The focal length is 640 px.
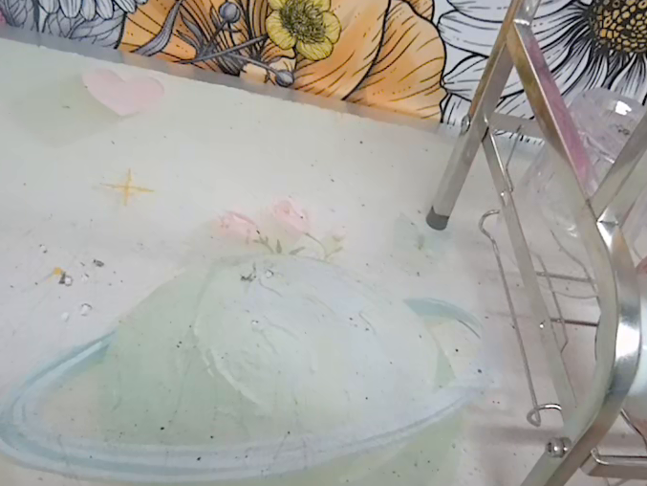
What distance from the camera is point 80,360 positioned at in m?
0.35

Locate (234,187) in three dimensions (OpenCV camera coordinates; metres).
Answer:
(-0.055, -0.031, 0.460)

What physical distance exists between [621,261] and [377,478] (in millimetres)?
165

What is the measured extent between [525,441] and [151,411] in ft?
0.69

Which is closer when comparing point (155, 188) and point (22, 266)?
point (22, 266)

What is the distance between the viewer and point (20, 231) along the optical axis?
39.6 centimetres

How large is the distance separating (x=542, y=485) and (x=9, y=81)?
41.3 centimetres

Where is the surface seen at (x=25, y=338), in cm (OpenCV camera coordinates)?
(-14.5, 4.8, 34.9)

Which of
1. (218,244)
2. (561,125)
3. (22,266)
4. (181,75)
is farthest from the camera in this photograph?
(181,75)

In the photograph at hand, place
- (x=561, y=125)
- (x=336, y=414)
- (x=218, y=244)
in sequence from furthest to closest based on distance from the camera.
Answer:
(x=218, y=244), (x=336, y=414), (x=561, y=125)

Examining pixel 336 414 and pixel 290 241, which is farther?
pixel 290 241

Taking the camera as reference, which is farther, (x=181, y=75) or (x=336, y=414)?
(x=181, y=75)

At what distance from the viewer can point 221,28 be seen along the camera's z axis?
558 millimetres

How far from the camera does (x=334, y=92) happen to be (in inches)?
23.39

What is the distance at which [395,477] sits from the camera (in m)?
0.33

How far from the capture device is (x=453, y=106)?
0.60 metres

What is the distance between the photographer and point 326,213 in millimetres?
463

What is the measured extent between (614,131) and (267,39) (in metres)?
0.31

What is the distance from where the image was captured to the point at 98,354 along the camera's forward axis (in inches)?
13.78

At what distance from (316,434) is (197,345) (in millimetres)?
80

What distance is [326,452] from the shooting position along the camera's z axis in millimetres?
335

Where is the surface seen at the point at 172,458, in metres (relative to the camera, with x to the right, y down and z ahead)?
(-0.071, 0.099, 0.318)

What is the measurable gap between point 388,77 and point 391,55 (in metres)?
0.02
